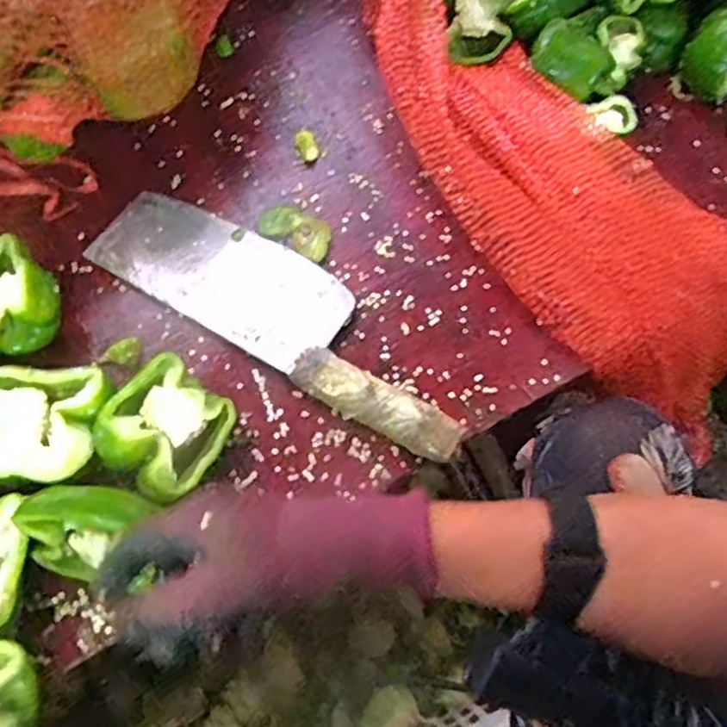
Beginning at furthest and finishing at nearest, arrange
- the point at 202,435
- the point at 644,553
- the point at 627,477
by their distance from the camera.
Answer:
the point at 202,435 → the point at 627,477 → the point at 644,553

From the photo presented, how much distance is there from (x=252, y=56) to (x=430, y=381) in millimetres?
348

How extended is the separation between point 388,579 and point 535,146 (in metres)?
0.385

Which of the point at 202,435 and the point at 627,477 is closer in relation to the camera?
the point at 627,477

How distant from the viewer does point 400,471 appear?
476 millimetres

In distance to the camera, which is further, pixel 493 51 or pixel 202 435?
pixel 493 51

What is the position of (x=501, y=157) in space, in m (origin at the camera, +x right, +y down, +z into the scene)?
(0.115, -0.172, 0.553)

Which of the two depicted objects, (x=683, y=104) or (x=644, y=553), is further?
(x=683, y=104)

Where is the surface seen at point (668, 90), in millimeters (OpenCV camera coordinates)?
(270, -241, 587)

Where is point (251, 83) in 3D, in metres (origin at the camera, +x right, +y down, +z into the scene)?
(-0.101, -0.251, 0.597)

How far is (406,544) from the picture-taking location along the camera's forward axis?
12.56 inches

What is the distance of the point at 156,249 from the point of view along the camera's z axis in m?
0.531

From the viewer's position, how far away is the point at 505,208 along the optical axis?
52.5 centimetres

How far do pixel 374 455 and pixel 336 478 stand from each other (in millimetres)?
32

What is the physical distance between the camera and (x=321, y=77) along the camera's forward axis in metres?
0.600

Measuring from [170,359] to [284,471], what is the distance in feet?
0.366

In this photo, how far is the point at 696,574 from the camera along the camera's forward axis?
308 mm

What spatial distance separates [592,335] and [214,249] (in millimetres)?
303

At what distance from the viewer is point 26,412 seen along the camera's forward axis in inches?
17.13

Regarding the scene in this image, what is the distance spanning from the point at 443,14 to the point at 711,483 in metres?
0.599

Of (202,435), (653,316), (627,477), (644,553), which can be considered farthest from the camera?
(653,316)

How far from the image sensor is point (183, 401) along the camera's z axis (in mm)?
453

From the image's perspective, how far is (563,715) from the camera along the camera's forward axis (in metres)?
0.382
